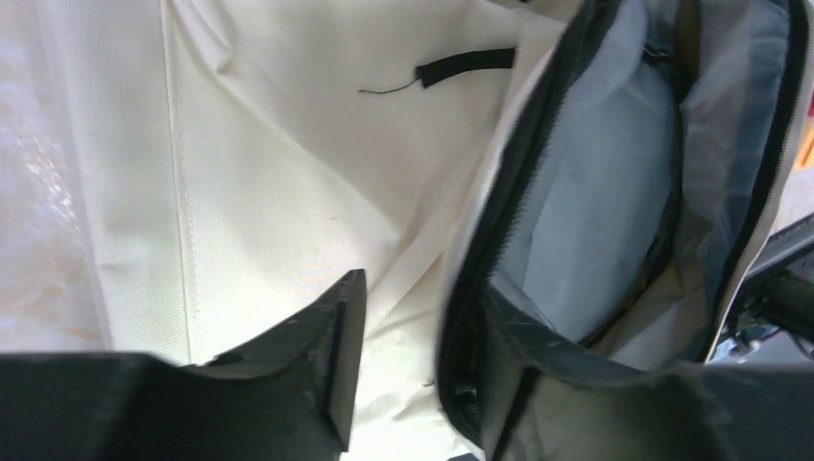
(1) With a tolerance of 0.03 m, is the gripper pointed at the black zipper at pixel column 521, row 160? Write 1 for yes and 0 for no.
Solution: 0
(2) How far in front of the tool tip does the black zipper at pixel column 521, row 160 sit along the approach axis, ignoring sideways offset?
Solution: 0.2 in in the pointing direction.
